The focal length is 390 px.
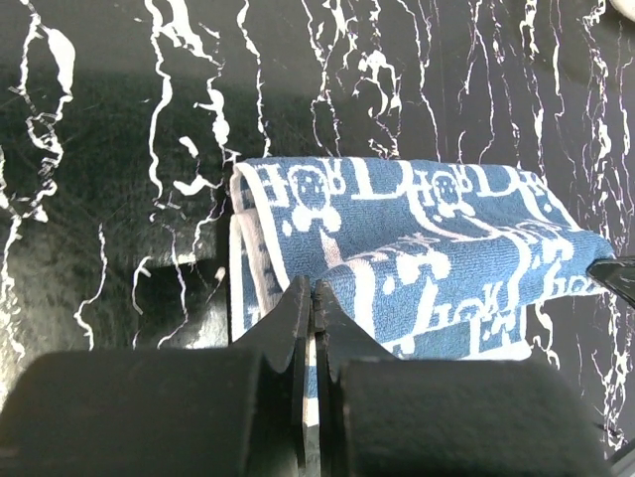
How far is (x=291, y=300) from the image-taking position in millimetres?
119

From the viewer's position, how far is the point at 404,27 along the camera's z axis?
27.3 cm

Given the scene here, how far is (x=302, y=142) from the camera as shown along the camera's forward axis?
231 mm

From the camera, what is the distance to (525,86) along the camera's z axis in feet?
1.14

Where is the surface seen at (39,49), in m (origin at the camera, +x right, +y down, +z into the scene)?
(-0.122, -0.084, 0.167)

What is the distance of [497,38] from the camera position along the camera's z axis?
1.069 feet

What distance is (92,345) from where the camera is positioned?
0.577ft

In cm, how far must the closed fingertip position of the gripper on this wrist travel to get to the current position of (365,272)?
2.8

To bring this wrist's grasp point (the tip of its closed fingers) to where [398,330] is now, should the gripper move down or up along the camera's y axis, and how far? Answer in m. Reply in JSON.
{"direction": "down", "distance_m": 0.022}

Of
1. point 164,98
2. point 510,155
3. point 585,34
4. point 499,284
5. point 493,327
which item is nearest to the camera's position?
point 164,98

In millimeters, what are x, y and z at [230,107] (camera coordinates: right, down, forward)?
(-48, -73, 209)

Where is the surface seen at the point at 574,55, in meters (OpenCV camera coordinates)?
(0.260, -0.190, 0.389)

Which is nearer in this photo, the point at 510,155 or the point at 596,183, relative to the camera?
the point at 510,155

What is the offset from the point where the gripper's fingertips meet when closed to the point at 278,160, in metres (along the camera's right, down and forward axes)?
(-0.019, -0.061, 0.047)

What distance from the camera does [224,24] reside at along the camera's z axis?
0.682ft

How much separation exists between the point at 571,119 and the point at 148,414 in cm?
46.4

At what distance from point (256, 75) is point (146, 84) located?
60mm

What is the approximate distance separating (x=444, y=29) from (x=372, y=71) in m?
0.08

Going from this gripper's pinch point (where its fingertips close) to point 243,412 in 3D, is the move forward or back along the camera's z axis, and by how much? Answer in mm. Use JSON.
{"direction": "back", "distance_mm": 116}

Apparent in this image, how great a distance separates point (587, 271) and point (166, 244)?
27.6 centimetres

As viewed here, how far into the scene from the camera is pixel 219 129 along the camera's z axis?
0.676 ft

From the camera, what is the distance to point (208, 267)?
20.3 centimetres

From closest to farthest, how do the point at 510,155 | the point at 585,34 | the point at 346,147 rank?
the point at 346,147
the point at 510,155
the point at 585,34

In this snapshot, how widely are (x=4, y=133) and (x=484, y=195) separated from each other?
0.27m

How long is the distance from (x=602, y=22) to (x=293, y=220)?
458 millimetres

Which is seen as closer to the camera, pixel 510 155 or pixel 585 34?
pixel 510 155
